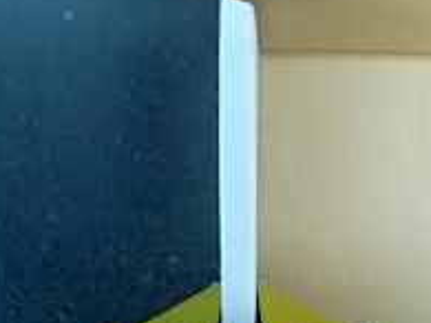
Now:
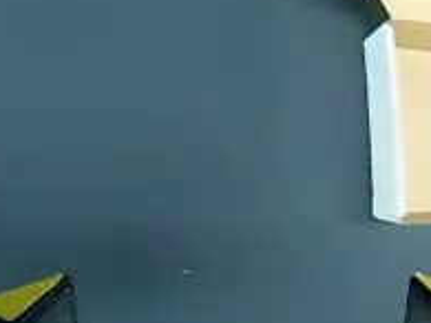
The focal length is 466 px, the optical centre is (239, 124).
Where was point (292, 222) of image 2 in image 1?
out of view
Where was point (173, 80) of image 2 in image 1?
out of view
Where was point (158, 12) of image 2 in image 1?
out of view
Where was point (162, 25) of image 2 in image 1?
out of view
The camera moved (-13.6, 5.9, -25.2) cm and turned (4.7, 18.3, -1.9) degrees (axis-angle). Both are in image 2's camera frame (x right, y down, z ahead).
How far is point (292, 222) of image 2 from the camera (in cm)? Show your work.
In image 1: out of view, so can't triangulate
Estimated depth ≈ 33.3 cm
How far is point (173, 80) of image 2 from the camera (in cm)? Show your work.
In image 1: out of view, so can't triangulate
Estimated depth ≈ 33.2 cm
